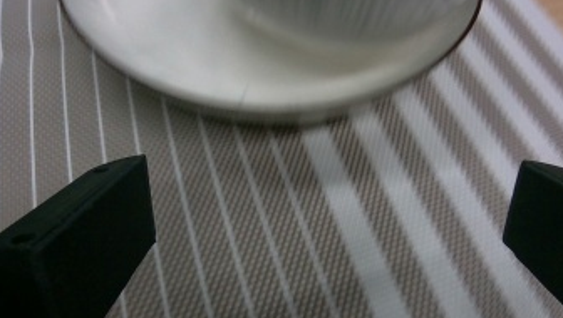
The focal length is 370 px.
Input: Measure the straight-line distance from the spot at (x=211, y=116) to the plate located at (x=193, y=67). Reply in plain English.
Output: Looks like 2.4cm.
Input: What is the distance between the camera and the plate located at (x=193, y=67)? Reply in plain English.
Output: The plate located at (x=193, y=67) sits about 15.8cm away.
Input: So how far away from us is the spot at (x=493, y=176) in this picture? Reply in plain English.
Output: Maybe 14.2cm.
